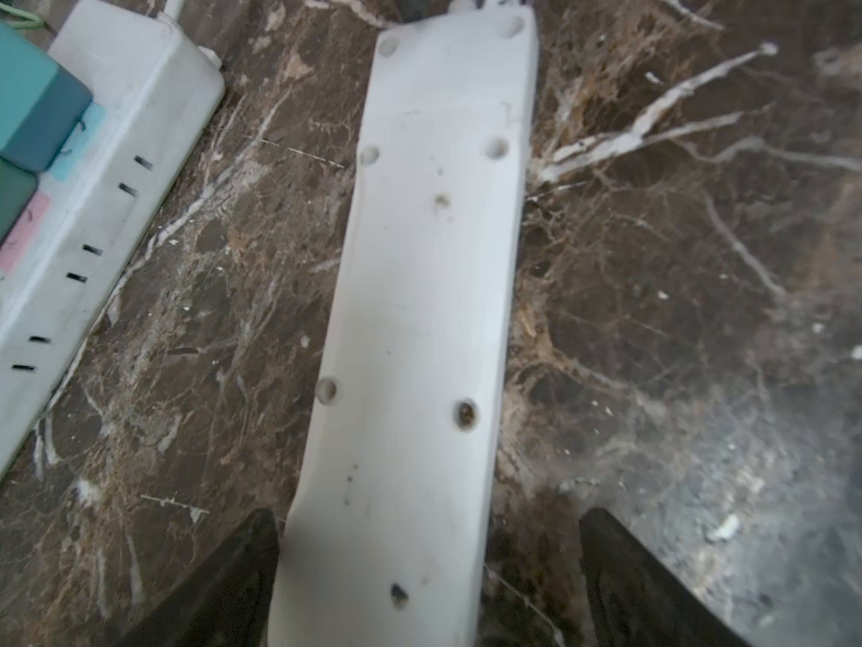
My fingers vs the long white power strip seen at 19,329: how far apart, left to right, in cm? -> 17cm left
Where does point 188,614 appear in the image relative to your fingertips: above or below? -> Below
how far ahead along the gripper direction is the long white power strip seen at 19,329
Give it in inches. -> Approximately 3in
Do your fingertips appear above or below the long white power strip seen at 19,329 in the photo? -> Below
